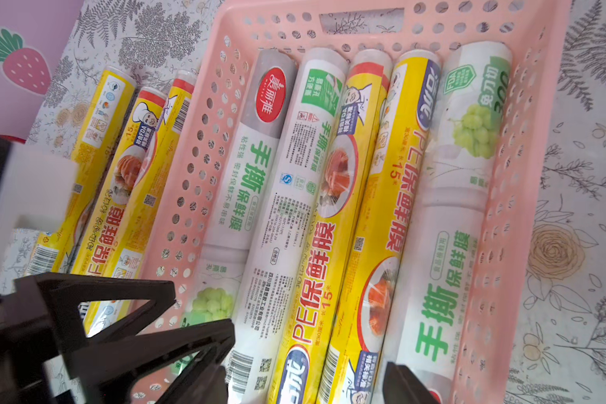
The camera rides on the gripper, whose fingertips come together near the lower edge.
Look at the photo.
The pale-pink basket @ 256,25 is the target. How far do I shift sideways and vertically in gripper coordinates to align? left 1.8 inches / up 5.4 inches
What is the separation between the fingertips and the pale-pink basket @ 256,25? around 10.9 inches
